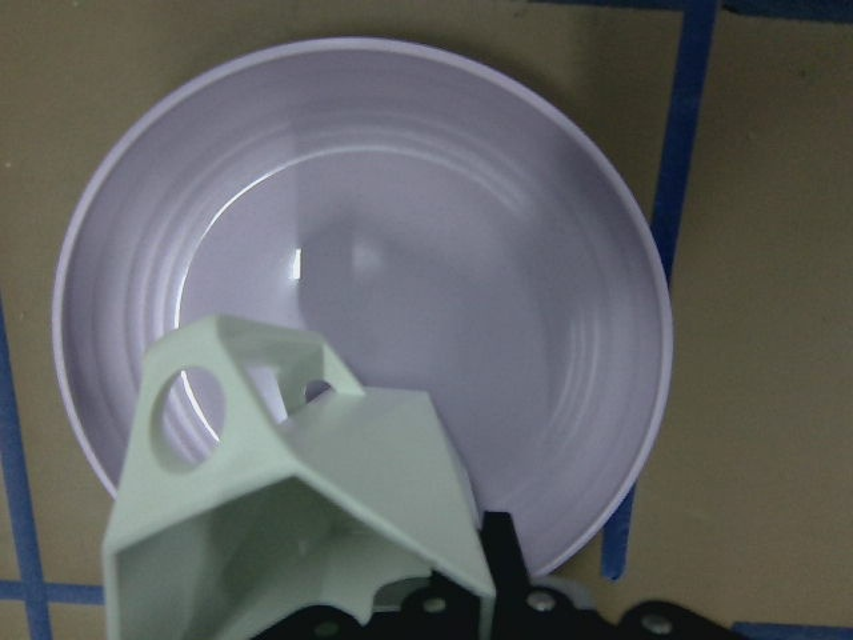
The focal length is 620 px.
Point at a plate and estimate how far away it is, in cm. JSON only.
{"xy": [377, 194], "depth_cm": 20.7}
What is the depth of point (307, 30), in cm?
19.7
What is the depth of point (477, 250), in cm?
21.1
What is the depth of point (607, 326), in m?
0.210
